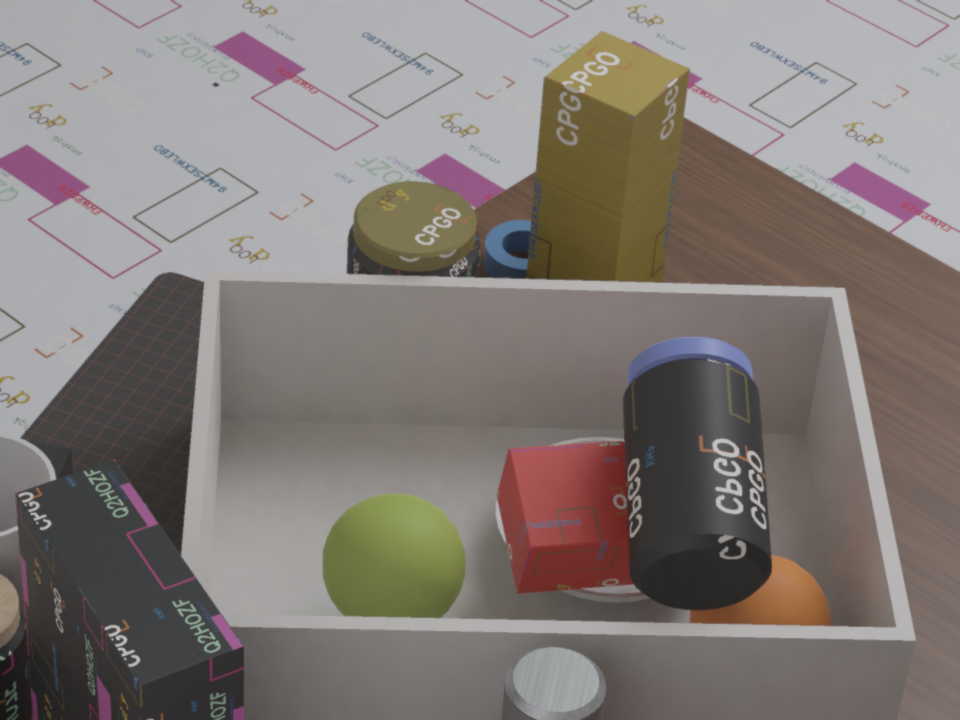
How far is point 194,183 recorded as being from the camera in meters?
2.921

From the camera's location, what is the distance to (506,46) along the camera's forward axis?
3.156m

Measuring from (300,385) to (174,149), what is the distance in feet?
4.335

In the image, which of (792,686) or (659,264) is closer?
(792,686)

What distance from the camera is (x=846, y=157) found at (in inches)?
119.13

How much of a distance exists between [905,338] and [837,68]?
1395 mm

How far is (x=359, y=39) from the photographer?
3.150 metres

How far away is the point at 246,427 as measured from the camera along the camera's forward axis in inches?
67.05

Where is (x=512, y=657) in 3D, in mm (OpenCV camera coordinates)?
(18, 162, 1434)

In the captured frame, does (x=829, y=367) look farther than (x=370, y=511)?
Yes

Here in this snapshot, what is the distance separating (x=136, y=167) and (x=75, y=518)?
1625 mm

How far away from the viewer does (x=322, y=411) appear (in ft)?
5.592

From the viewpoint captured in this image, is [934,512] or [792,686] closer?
[792,686]

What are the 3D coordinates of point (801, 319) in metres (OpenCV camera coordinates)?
(0.202, -0.025, 1.663)

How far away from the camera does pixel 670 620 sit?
1.595 metres

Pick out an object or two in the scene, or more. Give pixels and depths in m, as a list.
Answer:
- jar (695, 475): 1.452 m

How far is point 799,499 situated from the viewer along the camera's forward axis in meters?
1.681

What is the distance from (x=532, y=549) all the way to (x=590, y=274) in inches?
11.83
